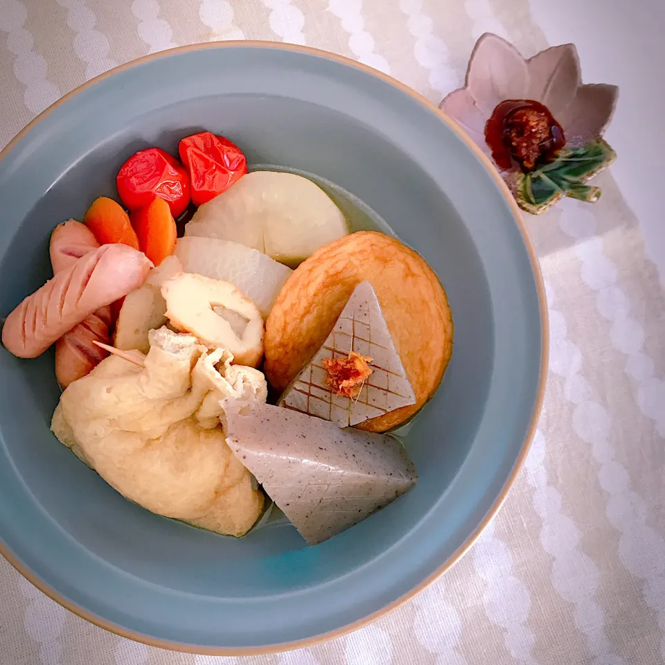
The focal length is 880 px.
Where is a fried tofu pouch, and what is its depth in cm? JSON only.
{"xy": [165, 431], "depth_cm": 30.8}
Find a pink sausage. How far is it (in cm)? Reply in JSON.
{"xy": [93, 325], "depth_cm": 31.7}
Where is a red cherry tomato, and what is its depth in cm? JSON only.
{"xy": [211, 164], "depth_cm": 32.1}
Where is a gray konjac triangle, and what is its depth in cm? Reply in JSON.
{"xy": [317, 466], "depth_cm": 28.8}
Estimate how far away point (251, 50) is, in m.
0.299
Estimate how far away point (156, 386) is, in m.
0.291
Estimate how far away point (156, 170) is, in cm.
31.7
